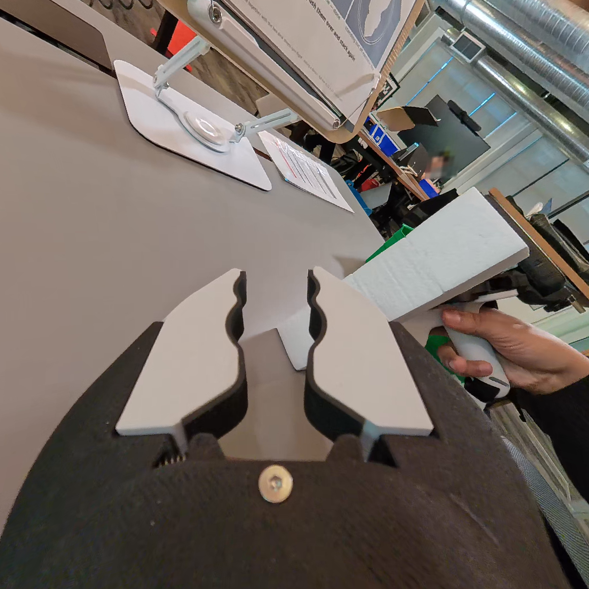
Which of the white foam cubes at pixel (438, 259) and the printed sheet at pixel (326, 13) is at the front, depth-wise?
white foam cubes
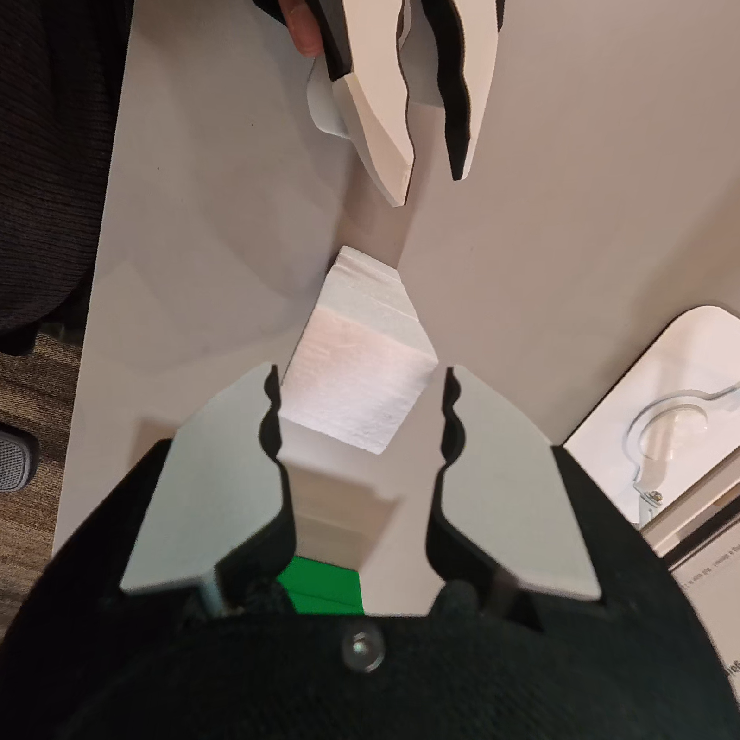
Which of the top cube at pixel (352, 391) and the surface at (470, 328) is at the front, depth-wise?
top cube at pixel (352, 391)
